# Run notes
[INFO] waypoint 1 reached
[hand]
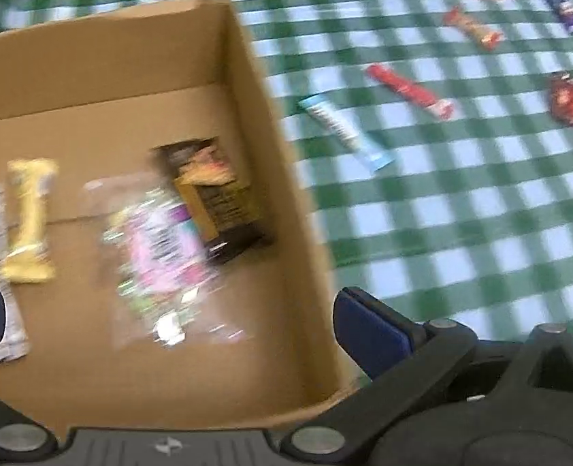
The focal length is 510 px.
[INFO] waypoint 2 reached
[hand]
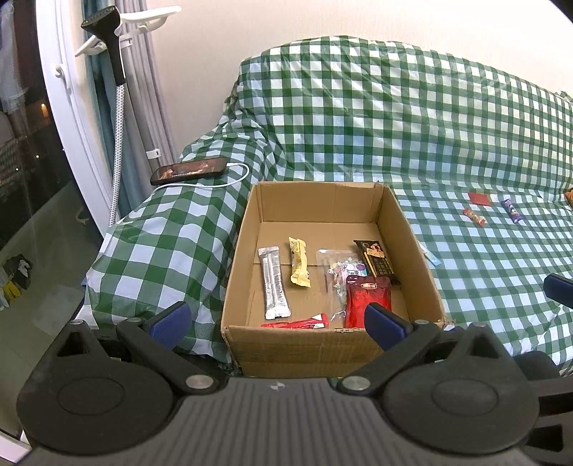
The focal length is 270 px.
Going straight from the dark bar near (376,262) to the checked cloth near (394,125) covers 47.1 cm.
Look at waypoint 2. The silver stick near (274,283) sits 45.1 cm from the camera.
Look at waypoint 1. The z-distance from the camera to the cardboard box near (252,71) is 36.0 cm.
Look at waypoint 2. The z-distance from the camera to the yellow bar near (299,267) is 45.3 cm.
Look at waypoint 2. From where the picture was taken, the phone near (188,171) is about 50.7 cm away.
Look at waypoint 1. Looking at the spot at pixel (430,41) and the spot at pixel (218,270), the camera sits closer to the spot at pixel (218,270).
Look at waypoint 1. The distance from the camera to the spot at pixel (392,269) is 41.5 cm.
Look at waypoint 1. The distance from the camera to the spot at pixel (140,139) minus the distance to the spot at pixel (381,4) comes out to -15.2 cm.
